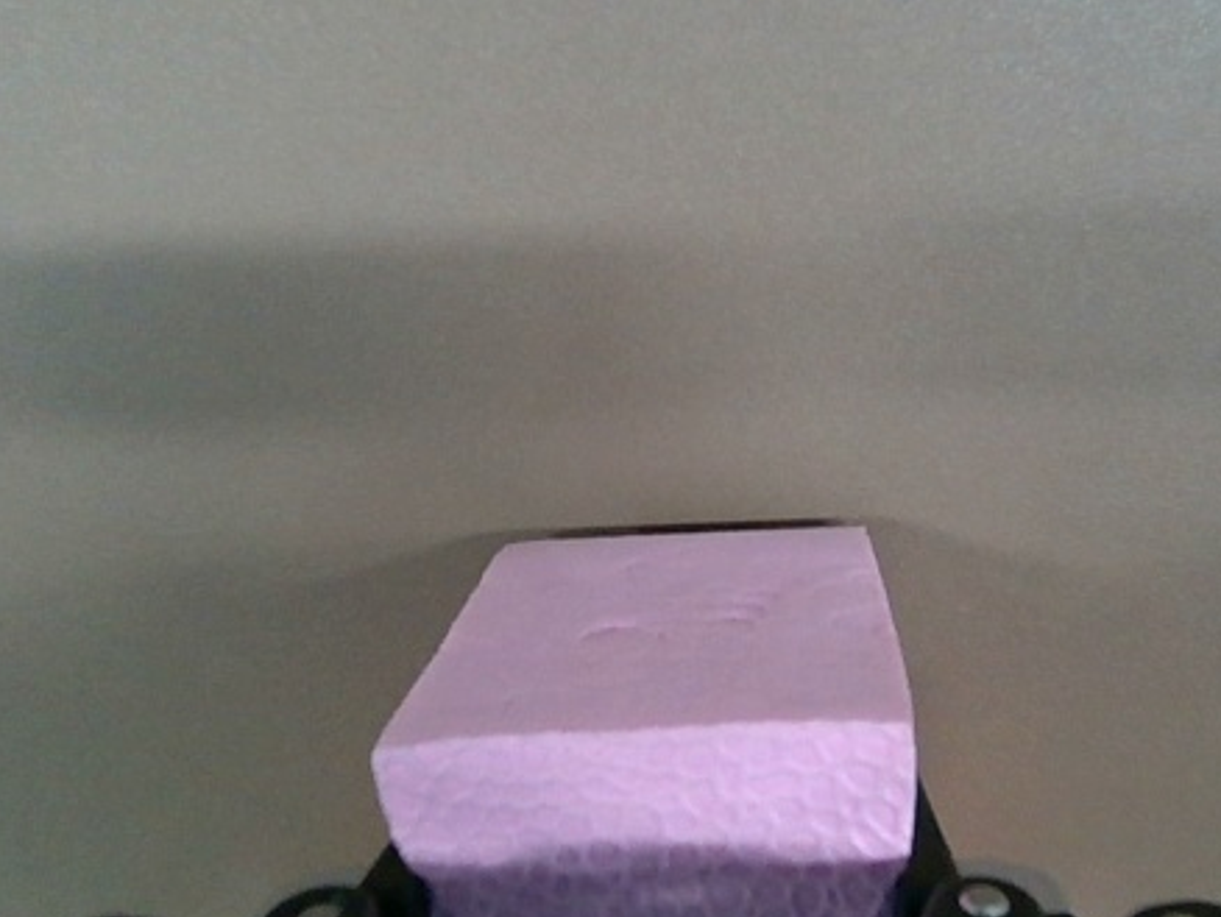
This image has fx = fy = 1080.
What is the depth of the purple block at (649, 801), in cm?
11.4
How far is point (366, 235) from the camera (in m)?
0.171
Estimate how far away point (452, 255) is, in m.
0.172
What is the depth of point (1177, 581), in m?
0.183
